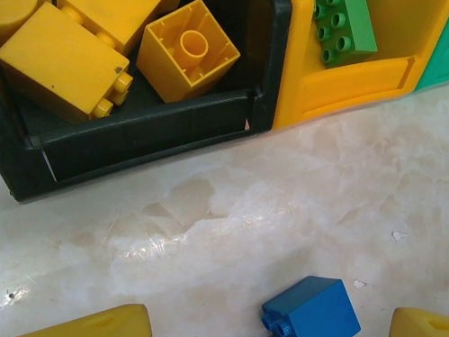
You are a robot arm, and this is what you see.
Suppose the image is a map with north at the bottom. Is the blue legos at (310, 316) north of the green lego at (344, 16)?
Yes
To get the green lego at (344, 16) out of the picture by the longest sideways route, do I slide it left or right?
Left
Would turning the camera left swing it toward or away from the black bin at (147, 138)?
Toward
